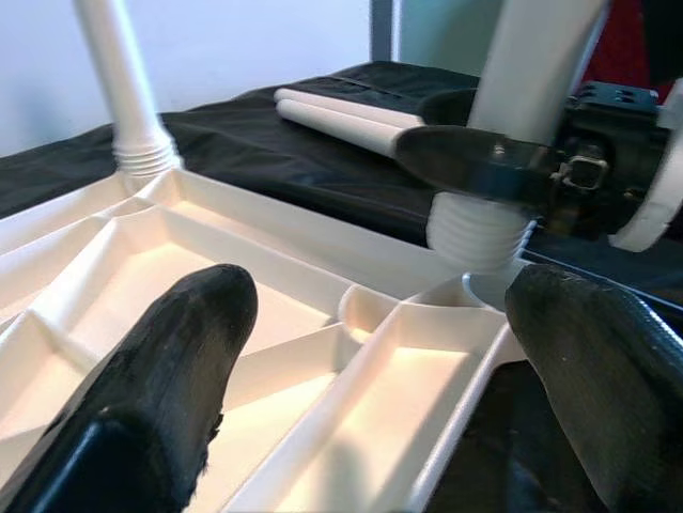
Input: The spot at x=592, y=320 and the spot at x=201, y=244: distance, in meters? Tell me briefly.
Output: Between the spot at x=592, y=320 and the spot at x=201, y=244, the distance is 0.282 m.
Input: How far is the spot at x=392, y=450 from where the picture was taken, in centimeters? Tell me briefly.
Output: From the lens, the spot at x=392, y=450 is about 18.2 cm away.
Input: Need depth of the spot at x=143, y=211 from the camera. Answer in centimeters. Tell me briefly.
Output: The spot at x=143, y=211 has a depth from the camera of 31.9 cm.
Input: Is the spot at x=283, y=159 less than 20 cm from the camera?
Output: no
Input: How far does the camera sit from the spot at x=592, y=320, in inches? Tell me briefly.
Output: Relative to the camera, the spot at x=592, y=320 sits at a depth of 2.8 in.
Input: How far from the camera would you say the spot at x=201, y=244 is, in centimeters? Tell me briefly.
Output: The camera sees the spot at x=201, y=244 at a depth of 31.4 cm.
